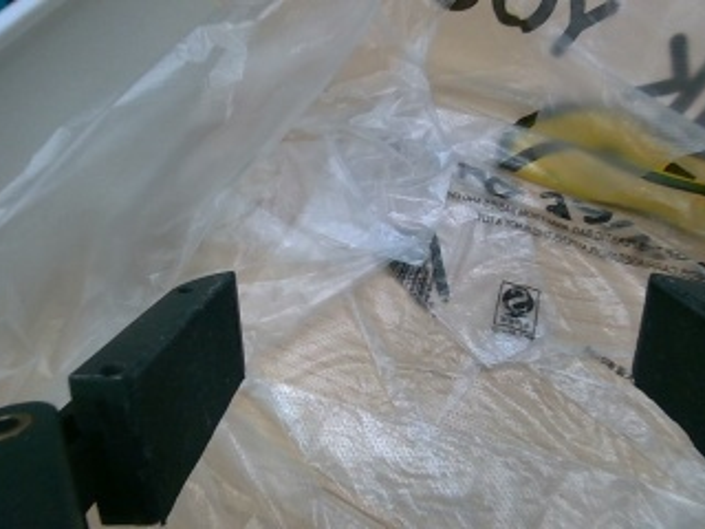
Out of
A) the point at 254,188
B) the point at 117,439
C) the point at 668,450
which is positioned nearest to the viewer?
the point at 117,439

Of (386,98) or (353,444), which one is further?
(386,98)

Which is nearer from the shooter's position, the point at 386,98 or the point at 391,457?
the point at 391,457

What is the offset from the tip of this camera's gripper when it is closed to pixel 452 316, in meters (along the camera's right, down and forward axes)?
(0.016, 0.011, 0.052)

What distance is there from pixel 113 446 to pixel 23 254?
3.46 inches

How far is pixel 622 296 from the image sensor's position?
6.42 inches

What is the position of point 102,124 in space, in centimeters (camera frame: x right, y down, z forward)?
(-6.6, -3.7, 13.3)

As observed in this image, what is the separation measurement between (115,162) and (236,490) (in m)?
0.099

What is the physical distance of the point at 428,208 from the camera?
7.20 inches

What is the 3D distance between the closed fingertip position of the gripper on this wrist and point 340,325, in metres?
0.059

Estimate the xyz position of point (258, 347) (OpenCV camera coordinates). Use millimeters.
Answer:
(-30, 27, 161)

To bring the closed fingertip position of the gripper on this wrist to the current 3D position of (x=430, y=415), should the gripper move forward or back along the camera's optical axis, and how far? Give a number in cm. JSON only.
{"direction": "forward", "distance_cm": 3.7}

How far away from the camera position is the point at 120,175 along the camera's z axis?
0.141 metres

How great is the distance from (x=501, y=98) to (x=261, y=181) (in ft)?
0.367

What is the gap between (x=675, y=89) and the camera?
0.525 ft

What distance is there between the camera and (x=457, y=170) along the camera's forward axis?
19.0cm

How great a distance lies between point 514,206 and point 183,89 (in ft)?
0.399

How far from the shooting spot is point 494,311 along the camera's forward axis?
163 mm

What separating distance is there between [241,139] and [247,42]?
0.030 metres

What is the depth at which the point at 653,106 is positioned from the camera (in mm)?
165

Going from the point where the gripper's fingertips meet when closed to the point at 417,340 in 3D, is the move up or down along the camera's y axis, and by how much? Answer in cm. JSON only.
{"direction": "down", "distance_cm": 1.9}

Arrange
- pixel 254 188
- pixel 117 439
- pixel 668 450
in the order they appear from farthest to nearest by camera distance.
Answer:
pixel 254 188 → pixel 668 450 → pixel 117 439

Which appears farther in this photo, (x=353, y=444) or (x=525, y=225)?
(x=525, y=225)

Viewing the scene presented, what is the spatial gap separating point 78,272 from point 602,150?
18.8 centimetres

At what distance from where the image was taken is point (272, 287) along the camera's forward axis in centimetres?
17.0

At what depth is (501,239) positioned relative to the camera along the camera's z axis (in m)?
0.176

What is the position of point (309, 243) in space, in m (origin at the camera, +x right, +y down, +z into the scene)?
(-0.015, -0.008, 0.177)
